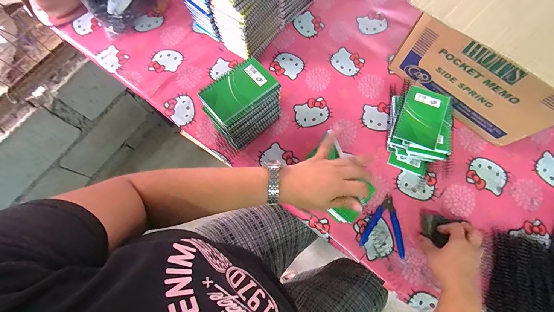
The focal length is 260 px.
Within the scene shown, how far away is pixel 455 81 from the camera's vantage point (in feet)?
1.741

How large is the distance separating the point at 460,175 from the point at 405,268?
9.32 inches

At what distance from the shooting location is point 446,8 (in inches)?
13.46

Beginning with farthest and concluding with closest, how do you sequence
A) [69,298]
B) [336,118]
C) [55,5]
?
[55,5]
[336,118]
[69,298]

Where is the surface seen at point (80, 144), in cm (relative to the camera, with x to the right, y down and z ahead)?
(-78.5, -4.6, 103.1)

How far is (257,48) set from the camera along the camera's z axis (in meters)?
0.648

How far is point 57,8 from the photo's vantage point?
68.1cm

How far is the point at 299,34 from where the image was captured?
0.689m

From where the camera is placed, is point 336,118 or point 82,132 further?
point 82,132

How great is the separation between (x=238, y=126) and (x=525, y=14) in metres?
0.438

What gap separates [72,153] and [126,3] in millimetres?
689

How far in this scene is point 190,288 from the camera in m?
0.247

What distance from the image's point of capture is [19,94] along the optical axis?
84.2 centimetres

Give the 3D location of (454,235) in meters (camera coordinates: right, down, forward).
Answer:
(0.311, 0.140, 0.453)

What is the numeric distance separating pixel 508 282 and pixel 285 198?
0.457m

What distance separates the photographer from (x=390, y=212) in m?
0.531

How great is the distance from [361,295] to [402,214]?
0.678 feet

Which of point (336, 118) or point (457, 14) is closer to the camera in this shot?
point (457, 14)

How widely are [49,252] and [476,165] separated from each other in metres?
0.711

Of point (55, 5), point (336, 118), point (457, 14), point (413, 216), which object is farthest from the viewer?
point (55, 5)

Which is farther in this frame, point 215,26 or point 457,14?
point 215,26

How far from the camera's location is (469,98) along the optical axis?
53.5 centimetres

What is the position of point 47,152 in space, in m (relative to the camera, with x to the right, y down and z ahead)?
(-0.836, -0.014, 0.939)
